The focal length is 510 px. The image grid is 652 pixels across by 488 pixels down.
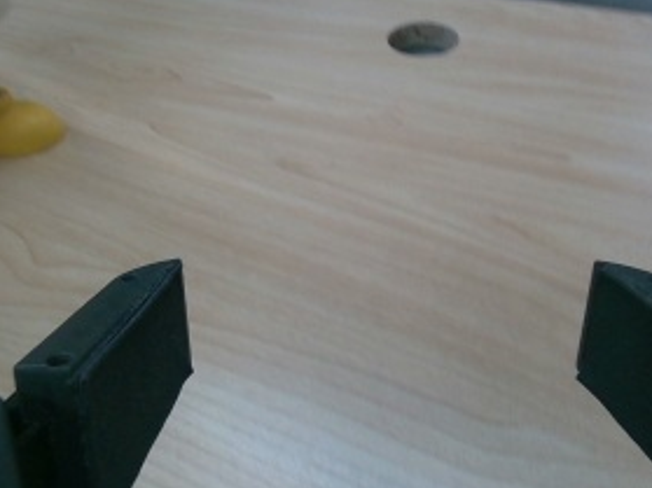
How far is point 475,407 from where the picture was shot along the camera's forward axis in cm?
17.8

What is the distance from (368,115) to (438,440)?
19.3 centimetres

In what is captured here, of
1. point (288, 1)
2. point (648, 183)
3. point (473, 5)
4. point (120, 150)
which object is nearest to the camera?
point (648, 183)

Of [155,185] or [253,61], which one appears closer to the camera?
[155,185]

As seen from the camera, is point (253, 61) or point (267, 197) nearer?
point (267, 197)

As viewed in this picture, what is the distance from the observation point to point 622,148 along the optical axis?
0.263 metres

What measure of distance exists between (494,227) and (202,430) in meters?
0.152

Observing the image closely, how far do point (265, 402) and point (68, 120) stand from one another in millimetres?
236

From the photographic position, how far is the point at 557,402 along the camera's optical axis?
17.6 centimetres

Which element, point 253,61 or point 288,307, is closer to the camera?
point 288,307

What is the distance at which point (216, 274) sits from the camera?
228 mm

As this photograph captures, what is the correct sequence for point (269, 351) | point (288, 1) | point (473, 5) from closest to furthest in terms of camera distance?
point (269, 351)
point (473, 5)
point (288, 1)

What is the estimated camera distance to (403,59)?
1.113 feet

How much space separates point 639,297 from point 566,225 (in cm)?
16.2

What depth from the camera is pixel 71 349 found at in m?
0.067

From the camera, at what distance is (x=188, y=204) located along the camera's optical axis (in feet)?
0.852

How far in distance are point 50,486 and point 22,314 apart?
0.184 meters

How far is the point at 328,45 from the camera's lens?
0.359 m

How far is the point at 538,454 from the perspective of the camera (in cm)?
16.5

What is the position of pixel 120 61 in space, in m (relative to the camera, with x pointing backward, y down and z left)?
(-0.365, -0.129, 0.146)

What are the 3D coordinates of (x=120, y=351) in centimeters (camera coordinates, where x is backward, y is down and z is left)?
(-7.1, 1.5, 2.9)

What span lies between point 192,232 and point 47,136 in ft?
0.413

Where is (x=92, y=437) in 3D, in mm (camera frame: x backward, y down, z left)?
(-64, 25, 30)
